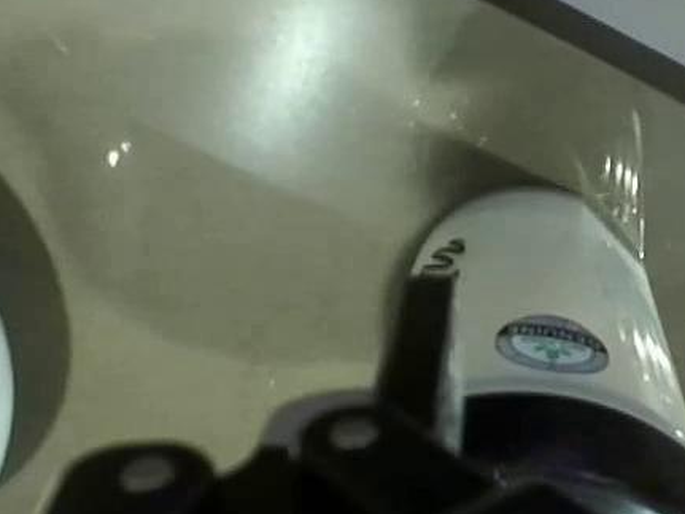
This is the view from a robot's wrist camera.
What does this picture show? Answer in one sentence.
Black gripper parts are seen in front of a white, rounded object with a small oval logo and a dark end, on a shiny beige surface.

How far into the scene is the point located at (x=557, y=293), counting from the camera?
26.9 cm.

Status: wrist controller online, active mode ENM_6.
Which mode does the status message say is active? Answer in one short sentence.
The active mode is ENM_6.

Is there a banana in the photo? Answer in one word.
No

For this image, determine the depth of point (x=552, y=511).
9.5 cm.

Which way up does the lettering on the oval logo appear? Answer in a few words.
Upside down

